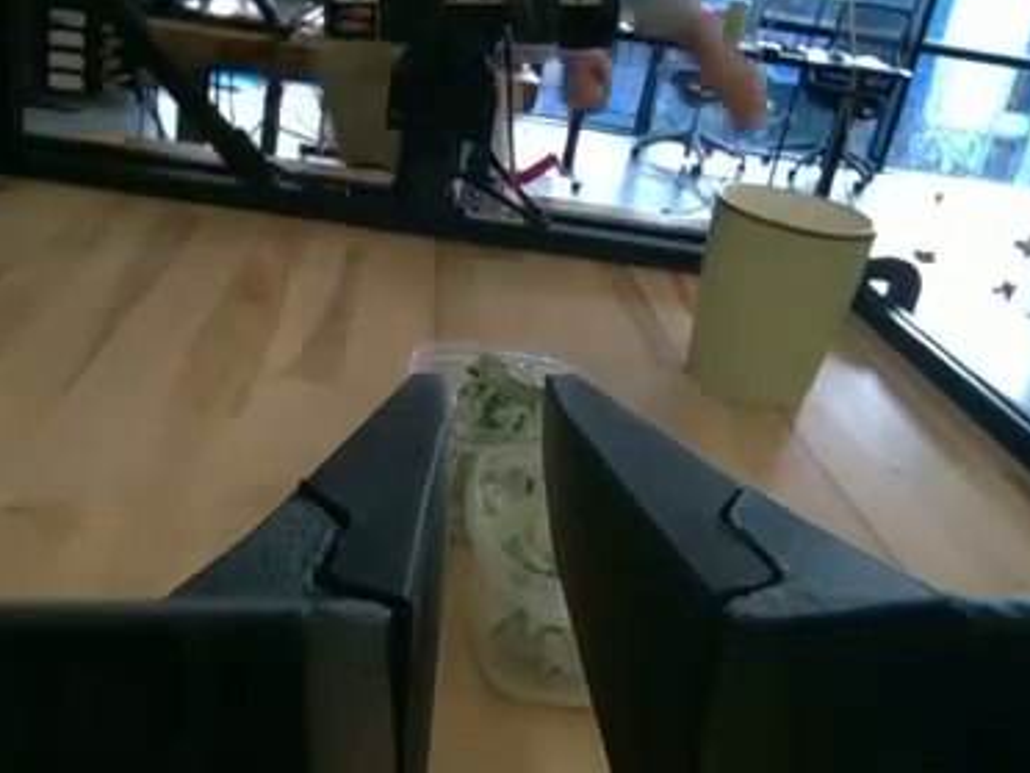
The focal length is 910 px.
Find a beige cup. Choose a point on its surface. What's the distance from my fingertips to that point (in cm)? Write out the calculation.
Where the fingertips would meet: at (516, 423), depth ≈ 10.9 cm
Beige cup: at (787, 242), depth ≈ 50.7 cm
Ahead = object depth - fingertip depth = 50.7 - 10.9 = 39.8 cm
Right of the fingertips ≈ 19.1 cm
Down from the fingertips ≈ -3.3 cm
Straight-line distance = √(ahead² + right² + down²) = √(39.8² + 19.1² + (-3.3)²) = 44.3 cm
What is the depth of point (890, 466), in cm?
50.2
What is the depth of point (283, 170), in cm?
78.4
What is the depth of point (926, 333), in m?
0.66
